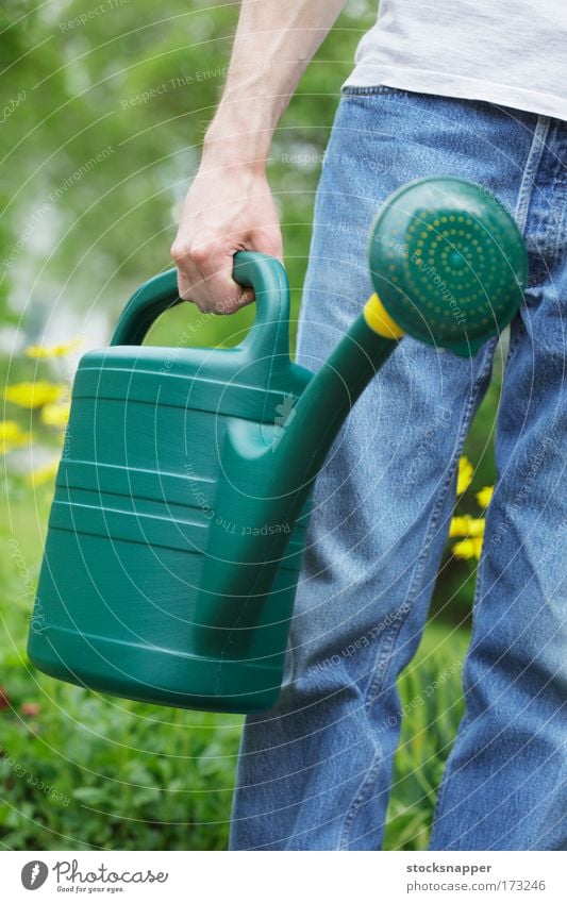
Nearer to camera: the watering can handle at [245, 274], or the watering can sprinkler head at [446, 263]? The watering can sprinkler head.
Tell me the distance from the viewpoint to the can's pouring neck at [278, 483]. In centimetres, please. ~118.4 cm.
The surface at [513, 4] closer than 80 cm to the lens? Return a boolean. False
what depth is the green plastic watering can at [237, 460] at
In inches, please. ~47.4 in.
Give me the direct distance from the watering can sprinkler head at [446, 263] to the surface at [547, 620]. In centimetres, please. ~34.0 cm.
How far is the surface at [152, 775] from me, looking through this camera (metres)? ~1.659 m.
